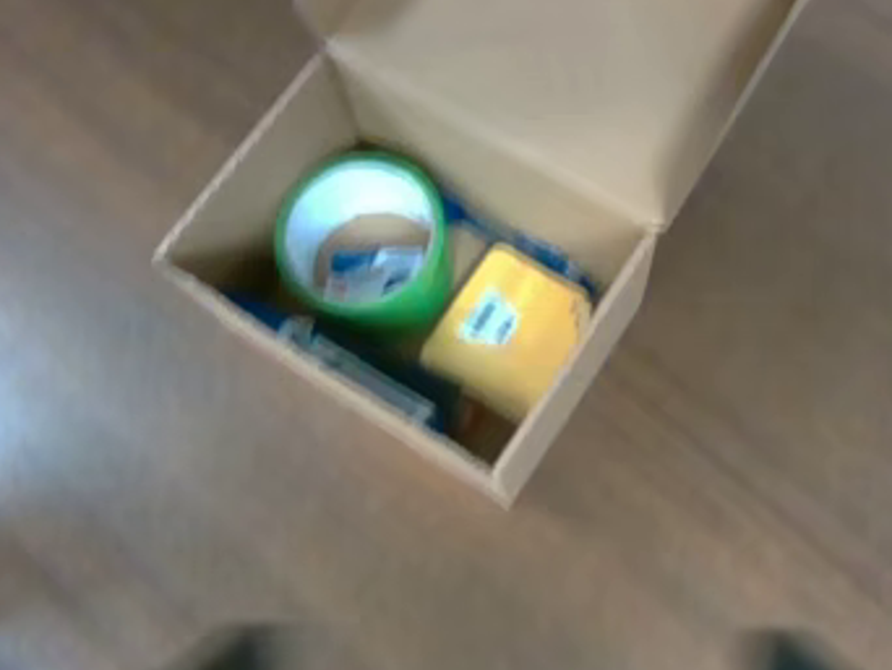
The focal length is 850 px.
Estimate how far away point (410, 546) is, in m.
0.445
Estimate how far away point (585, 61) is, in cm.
40.0
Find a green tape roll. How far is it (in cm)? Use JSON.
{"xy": [366, 194], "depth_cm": 47.3}
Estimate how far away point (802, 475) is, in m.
0.447
